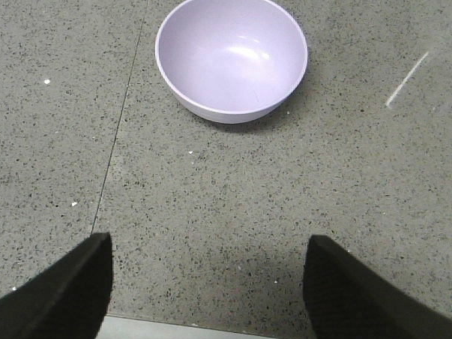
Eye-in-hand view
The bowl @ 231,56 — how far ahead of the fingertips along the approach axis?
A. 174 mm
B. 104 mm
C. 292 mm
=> C
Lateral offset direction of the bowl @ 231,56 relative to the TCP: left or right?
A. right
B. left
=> A
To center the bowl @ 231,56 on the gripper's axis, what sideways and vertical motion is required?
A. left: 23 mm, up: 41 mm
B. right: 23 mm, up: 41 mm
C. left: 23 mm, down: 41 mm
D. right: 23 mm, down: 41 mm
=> B
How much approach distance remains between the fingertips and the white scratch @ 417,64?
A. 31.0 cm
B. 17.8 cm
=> A
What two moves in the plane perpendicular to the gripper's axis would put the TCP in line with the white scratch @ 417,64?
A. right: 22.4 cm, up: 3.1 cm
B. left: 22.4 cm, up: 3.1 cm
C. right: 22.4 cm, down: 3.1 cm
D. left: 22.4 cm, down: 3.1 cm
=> A
